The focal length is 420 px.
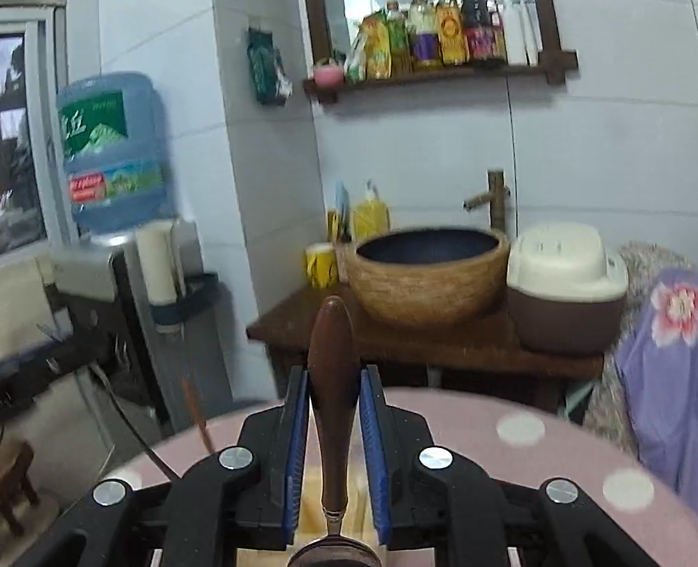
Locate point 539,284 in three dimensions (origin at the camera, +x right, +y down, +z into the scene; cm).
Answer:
(31.6, 0.2, 63.9)

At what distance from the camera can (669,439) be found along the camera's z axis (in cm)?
52.5

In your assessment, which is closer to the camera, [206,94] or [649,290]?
[649,290]

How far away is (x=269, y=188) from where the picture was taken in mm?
1049

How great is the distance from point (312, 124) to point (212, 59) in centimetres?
43.3

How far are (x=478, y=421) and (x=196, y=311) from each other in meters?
0.664

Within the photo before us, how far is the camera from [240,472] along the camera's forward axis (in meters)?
0.075

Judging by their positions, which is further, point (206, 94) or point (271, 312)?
point (271, 312)

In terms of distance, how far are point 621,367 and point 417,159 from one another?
0.774 metres

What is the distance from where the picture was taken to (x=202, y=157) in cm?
93.9

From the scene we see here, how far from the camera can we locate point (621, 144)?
874mm

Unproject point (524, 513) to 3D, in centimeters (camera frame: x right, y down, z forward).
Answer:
(3.5, 4.6, 6.8)

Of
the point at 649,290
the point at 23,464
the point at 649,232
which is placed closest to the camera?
the point at 23,464

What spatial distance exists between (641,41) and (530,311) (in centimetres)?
81.2

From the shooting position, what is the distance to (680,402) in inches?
20.80

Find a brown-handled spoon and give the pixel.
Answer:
(332, 513)

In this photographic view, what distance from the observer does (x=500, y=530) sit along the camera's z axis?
5.9 centimetres

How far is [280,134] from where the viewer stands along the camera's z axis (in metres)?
1.069
